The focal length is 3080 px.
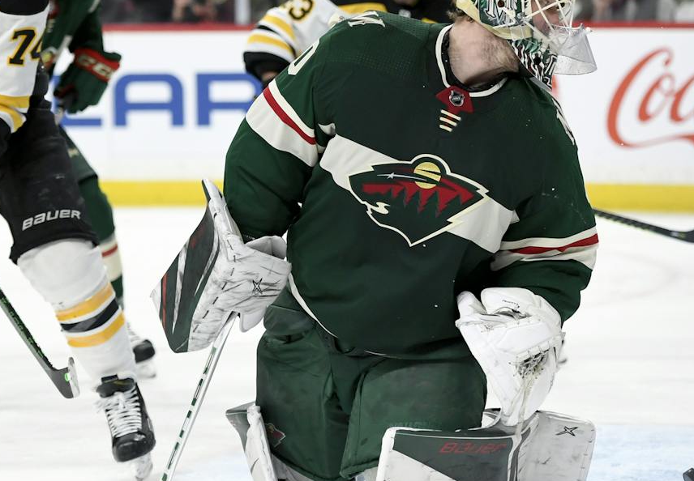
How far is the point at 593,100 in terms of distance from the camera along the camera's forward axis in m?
14.1

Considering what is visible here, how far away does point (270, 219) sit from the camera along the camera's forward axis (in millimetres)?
5296

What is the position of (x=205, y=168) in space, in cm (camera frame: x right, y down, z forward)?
(-66, -34, 1444)

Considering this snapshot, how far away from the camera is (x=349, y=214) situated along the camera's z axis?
5.20 metres

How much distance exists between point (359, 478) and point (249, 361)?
2.34m

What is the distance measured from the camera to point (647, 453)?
6538 millimetres

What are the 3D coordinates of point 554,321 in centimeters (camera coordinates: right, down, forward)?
(34, 13, 508)

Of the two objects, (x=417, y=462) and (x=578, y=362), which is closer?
(x=417, y=462)

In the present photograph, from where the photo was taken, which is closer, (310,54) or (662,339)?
(310,54)

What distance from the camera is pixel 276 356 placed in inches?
220

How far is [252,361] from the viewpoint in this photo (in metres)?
8.52

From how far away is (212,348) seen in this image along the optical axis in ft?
17.6

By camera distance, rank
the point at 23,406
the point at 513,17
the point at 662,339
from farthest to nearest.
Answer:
the point at 662,339 > the point at 23,406 > the point at 513,17

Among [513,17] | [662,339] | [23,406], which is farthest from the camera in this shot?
[662,339]

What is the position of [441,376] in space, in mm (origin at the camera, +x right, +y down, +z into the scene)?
(162, 233, 5299)

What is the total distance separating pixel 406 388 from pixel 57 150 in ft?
4.70

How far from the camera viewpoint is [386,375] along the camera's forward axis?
17.5 ft

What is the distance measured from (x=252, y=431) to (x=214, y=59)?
29.9 feet

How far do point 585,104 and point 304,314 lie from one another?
875cm

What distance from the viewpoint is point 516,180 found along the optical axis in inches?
200

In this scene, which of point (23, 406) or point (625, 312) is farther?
point (625, 312)

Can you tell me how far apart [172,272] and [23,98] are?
0.86 m

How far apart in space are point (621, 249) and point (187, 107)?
2.88m
